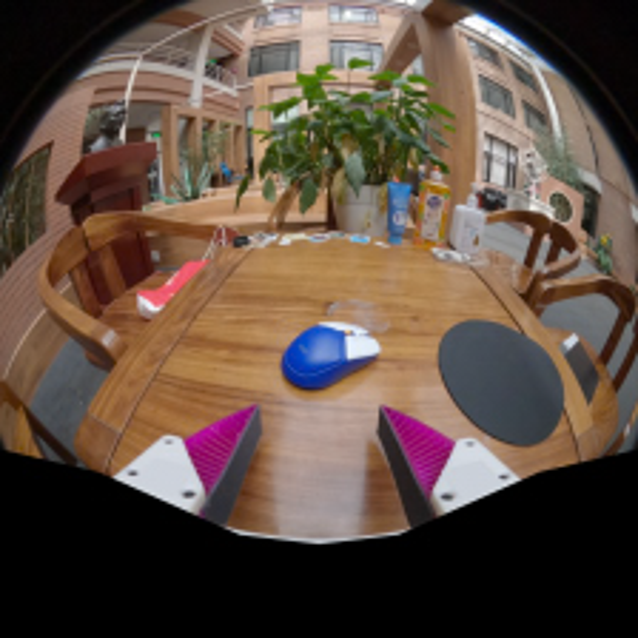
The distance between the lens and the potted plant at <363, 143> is 35.1 in.
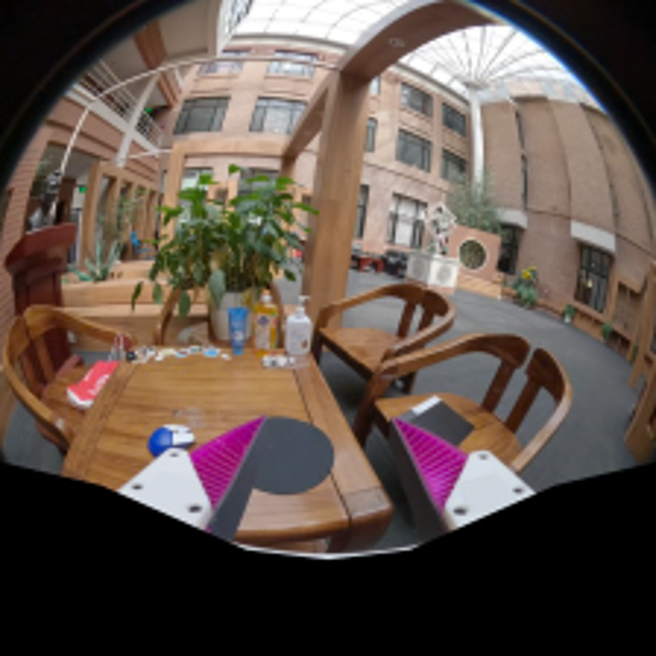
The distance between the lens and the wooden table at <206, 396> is 23.1 in.
